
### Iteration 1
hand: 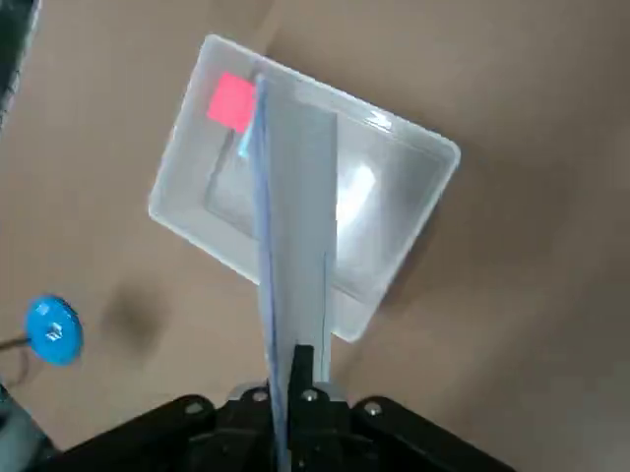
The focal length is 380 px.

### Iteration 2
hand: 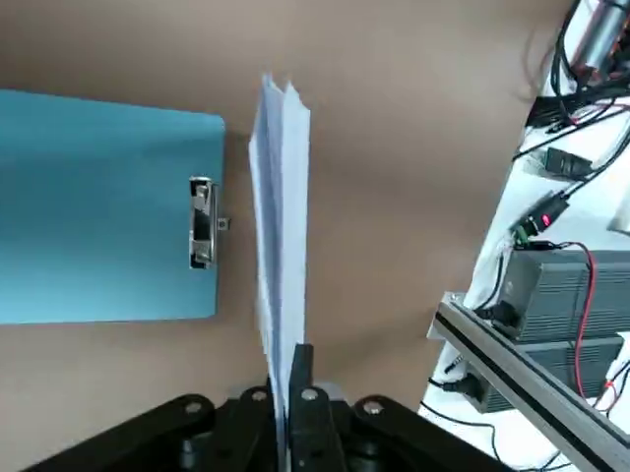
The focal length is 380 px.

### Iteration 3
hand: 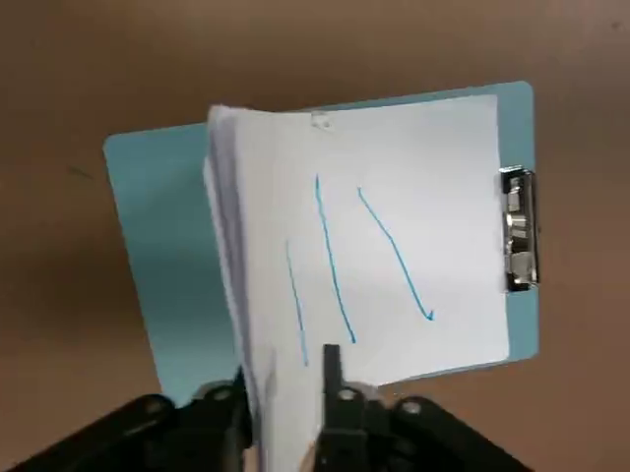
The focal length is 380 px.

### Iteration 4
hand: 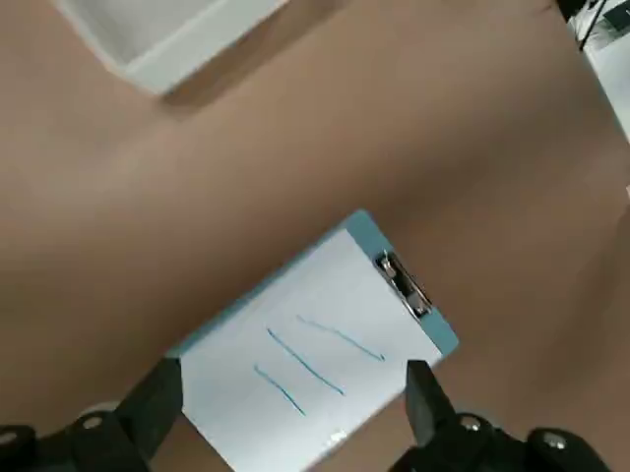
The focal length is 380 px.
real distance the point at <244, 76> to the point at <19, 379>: 45cm
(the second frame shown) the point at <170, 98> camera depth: 35cm
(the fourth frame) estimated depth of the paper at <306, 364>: 48cm
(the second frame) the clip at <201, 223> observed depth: 40cm
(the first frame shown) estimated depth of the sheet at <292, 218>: 14cm
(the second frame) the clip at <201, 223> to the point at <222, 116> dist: 11cm
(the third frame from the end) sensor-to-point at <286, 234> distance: 14cm
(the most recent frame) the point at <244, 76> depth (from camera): 46cm
